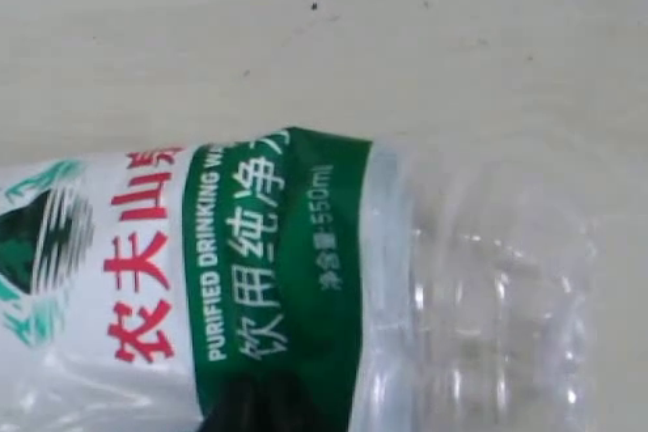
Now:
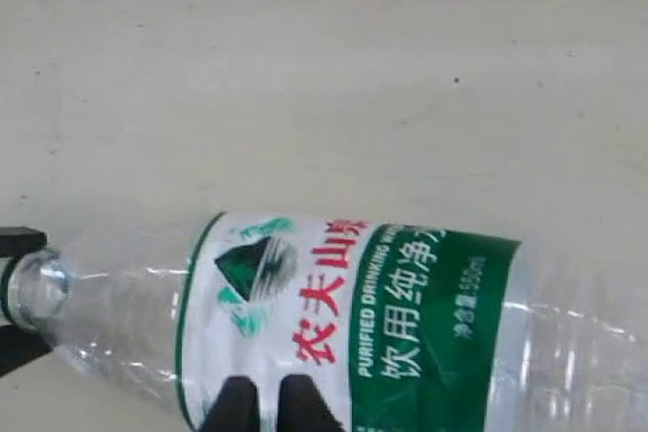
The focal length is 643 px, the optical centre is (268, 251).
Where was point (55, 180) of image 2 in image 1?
out of view
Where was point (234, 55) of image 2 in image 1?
out of view
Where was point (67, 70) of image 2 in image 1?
out of view
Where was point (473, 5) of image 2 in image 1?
out of view
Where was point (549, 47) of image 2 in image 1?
out of view
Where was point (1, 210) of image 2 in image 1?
out of view
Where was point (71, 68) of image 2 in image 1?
out of view
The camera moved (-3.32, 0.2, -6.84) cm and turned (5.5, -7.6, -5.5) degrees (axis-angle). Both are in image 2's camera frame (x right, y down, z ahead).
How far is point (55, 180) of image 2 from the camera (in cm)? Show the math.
Same point in image 1: out of view, so can't triangulate
Estimated depth: about 28.8 cm
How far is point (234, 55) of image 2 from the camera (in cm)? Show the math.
Same point in image 1: out of view, so can't triangulate
Estimated depth: about 25.8 cm
